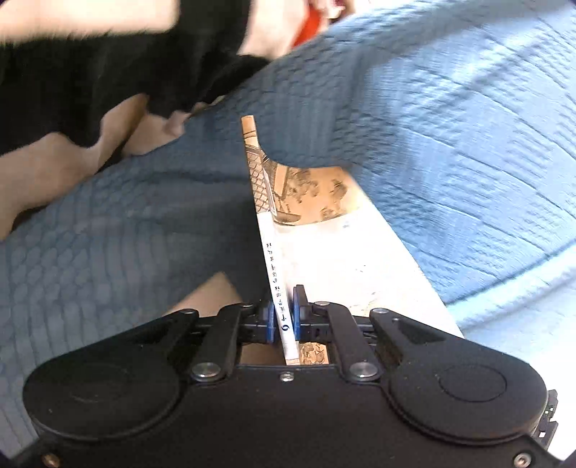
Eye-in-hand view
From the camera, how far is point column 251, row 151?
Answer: About 15.4 cm.
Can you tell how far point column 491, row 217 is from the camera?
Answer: About 22.9 cm.
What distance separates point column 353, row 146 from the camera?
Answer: About 25.5 cm.
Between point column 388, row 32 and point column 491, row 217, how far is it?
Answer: About 21.5 cm.
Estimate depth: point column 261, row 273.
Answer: About 25.9 cm.
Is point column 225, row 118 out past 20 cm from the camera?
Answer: Yes.
